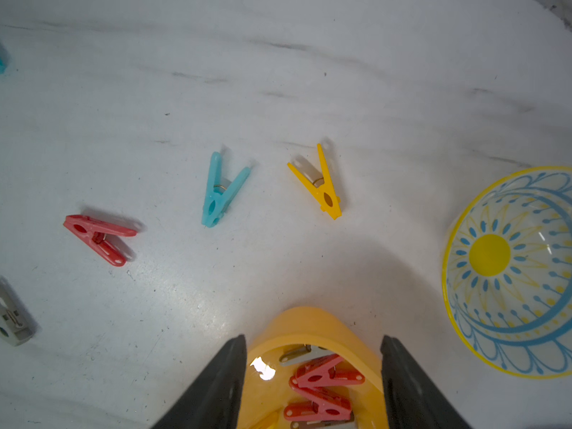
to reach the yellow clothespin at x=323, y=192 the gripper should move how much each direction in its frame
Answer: Right 0.005 metres, up 0.017 metres, forward 0.114 metres
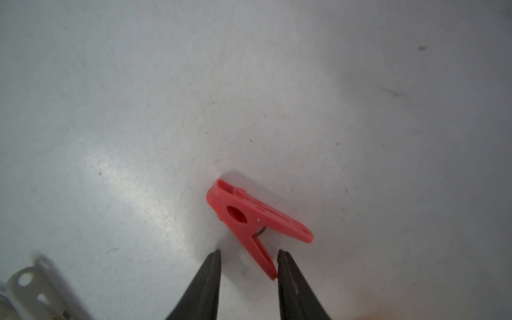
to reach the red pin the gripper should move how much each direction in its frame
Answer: Left 0.003 metres, up 0.030 metres, forward 0.001 metres
